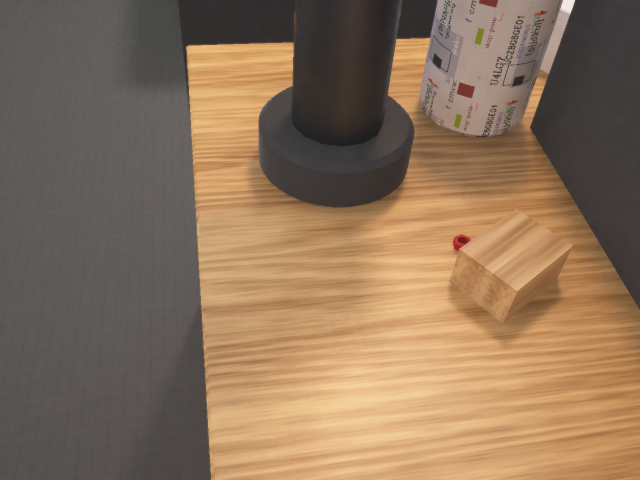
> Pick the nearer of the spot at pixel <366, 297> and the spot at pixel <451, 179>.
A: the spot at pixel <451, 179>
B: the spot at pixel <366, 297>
B
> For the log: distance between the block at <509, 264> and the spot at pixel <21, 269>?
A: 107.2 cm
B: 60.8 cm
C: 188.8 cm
A
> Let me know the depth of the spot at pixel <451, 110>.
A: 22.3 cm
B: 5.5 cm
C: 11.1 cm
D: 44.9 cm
D
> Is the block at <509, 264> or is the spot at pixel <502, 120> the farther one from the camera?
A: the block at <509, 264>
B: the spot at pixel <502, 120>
B
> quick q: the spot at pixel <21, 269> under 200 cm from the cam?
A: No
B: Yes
B
